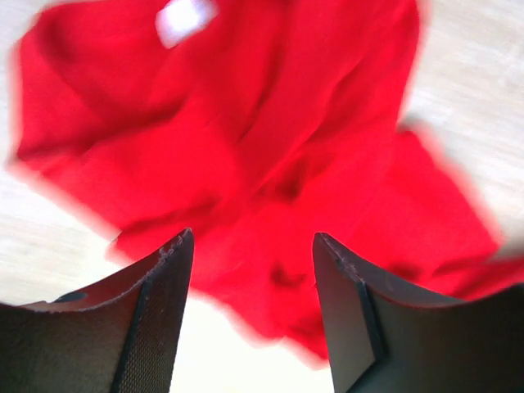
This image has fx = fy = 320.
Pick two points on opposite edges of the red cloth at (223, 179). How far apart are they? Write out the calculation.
Real span ≈ 28.6 cm
Endpoints: (40, 179), (449, 179)
Span in the image = 449 − 40 = 409 px
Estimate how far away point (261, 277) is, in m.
0.26
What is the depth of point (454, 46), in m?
0.19
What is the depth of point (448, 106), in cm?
21.0
